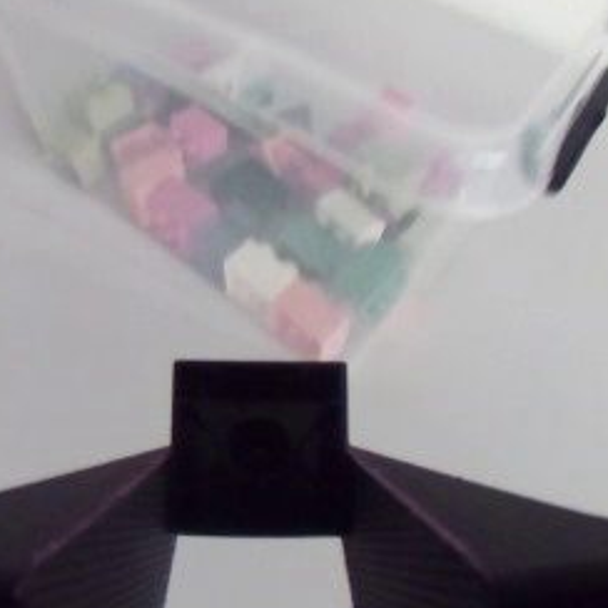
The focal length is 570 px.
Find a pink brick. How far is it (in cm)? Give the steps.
Position in the image: (307, 317)
Edges: (276, 298), (342, 343)
Size in pixels = √((342 − 276)² + (343 − 298)²) = 80 px
Actual size ≈ 3.6 cm
Depth = focal length × actual size / size in pixels = 570 × 3.6 / 80 = 25.6 cm
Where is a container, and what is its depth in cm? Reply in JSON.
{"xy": [419, 73], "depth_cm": 28.5}
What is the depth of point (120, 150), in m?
0.252
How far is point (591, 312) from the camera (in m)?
0.305
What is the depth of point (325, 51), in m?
0.317
